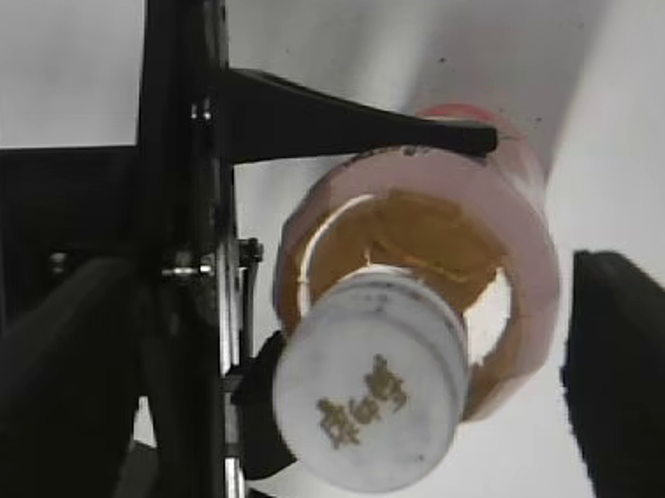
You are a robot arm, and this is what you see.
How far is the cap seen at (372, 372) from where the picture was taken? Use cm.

Roughly 12.8 centimetres.

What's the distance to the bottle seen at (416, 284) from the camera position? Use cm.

14.2 centimetres from the camera.

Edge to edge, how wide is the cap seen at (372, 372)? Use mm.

Approximately 28 millimetres.

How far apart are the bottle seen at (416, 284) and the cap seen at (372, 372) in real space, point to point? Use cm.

About 1.9 centimetres, straight-line.

